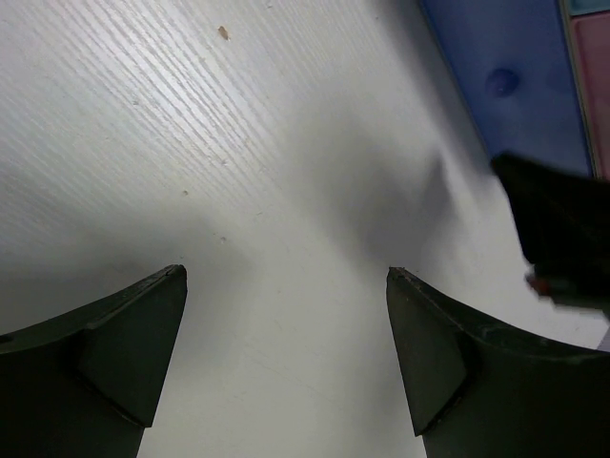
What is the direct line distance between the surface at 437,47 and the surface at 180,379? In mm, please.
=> 276mm
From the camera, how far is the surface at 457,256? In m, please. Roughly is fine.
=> 0.35m
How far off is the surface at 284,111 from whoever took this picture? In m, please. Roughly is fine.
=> 0.21m
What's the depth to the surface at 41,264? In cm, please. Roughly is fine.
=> 16cm
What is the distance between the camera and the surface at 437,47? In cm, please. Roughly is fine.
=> 26cm
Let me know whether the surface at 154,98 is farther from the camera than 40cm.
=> Nope
